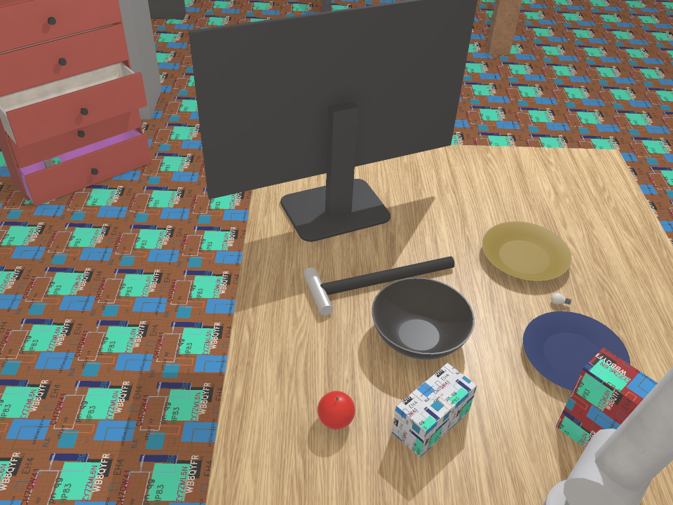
### Guess how far the box near <603, 397> is from the lens. Measure in m.
1.01 m

### Looking at this photo, what's the depth of the plate near <526, 251> (m)?
1.44 m

### Estimate the camera's range to the spot at pixel <101, 306>. Measure in m.
2.25 m

### Which is at less depth: the spot at pixel <277, 178> or the spot at pixel <174, 376>?
the spot at pixel <277, 178>

### Need depth of the bulb near <559, 299> from the camera. Measure in m.
1.31 m

### How much further away from here is the spot at pixel <631, 220> than the hammer near <368, 280> (m)?
0.21 m

### Which one's further back, the spot at pixel <317, 455> or the spot at pixel <313, 129>?
the spot at pixel <313, 129>

